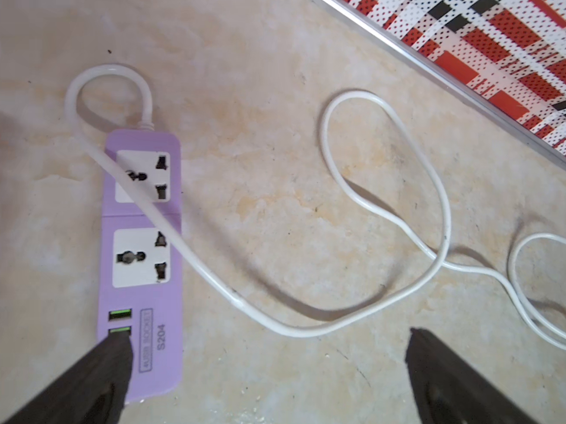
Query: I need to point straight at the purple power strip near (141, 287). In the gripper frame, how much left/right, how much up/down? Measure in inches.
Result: Move 3.2 in left and 2.1 in down.
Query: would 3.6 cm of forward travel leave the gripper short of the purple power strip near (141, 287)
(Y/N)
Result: Y
